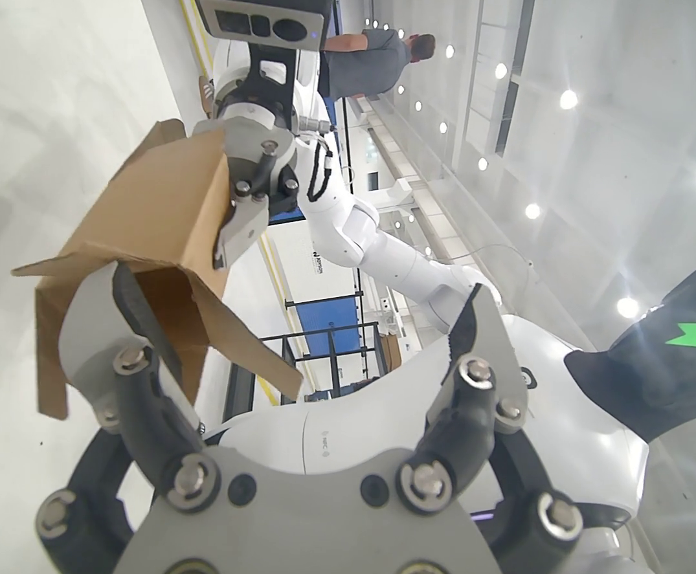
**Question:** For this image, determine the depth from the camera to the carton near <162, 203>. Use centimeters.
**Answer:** about 13.4 centimeters

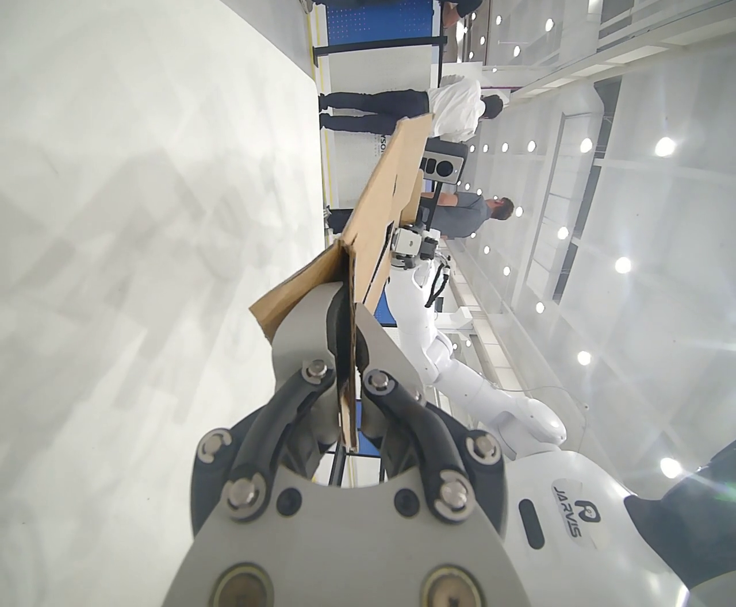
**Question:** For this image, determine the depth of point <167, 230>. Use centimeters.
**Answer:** about 20.1 centimeters

